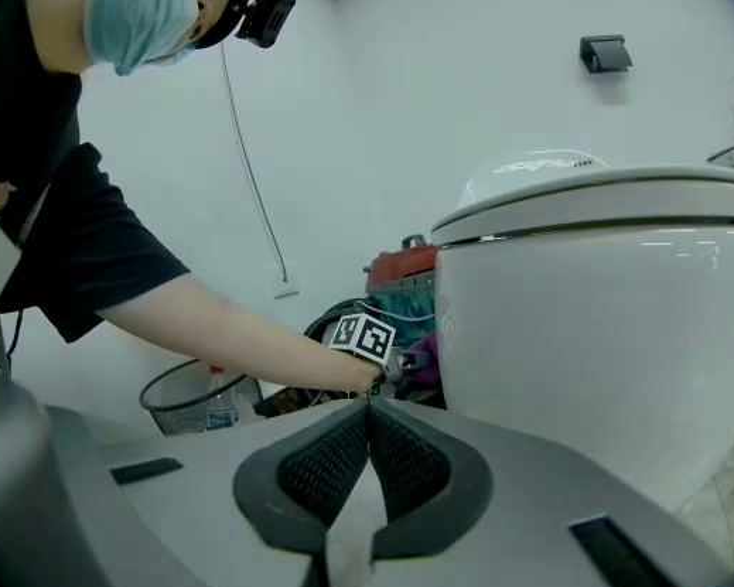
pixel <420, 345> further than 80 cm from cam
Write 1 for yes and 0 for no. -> 0
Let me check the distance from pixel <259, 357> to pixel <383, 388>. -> Approx. 21 cm
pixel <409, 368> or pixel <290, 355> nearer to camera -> Pixel <290, 355>
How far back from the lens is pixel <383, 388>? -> Approx. 35 cm
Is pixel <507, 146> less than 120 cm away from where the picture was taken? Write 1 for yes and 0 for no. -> 1
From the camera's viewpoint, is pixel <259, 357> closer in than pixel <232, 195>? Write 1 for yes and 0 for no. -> 1
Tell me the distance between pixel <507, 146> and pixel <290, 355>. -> Approx. 98 cm
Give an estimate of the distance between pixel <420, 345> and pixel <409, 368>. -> Approx. 7 cm
